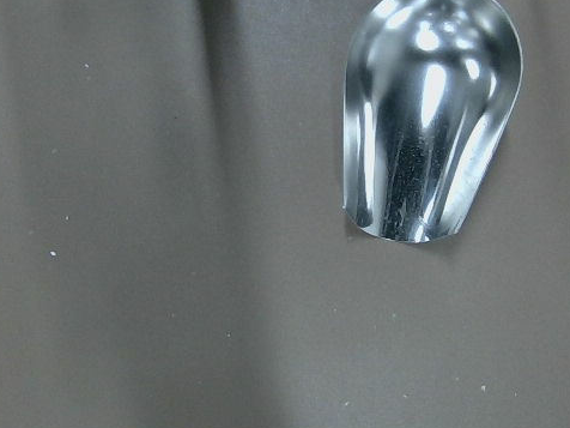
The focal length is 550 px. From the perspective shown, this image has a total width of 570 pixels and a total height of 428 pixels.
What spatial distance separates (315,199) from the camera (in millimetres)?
342

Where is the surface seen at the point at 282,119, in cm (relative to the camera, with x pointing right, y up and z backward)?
(-0.2, 5.9, -34.4)

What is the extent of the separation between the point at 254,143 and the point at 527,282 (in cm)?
18.8

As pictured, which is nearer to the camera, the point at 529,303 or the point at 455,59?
the point at 455,59

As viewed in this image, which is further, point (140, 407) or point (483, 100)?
point (140, 407)

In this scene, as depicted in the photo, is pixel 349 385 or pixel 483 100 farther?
pixel 349 385

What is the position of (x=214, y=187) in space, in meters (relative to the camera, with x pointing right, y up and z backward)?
(-0.043, 0.016, -0.344)

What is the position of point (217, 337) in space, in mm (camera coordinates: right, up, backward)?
(-41, -75, -342)

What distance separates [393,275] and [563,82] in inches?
6.28

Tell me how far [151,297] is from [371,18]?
210 mm

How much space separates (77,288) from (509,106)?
0.915ft

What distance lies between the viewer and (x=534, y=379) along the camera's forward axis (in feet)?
1.08

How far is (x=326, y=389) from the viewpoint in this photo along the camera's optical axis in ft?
1.11

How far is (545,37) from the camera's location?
33.5 centimetres

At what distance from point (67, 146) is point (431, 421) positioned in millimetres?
279

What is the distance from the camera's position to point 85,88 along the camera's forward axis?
350 millimetres

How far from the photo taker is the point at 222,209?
1.128ft

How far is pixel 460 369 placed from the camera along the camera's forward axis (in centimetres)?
33.3

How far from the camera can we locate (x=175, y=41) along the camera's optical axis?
13.70 inches

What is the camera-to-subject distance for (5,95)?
1.158 ft

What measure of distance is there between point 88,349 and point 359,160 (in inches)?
7.92
